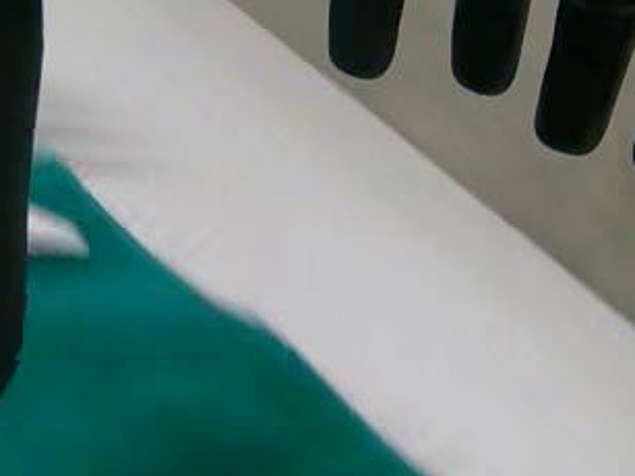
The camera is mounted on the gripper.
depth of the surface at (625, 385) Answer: 52.5 centimeters
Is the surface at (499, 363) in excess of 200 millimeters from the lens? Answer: Yes
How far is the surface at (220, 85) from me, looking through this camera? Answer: 63.1 centimeters
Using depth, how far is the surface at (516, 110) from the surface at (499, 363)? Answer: 29.4 centimeters
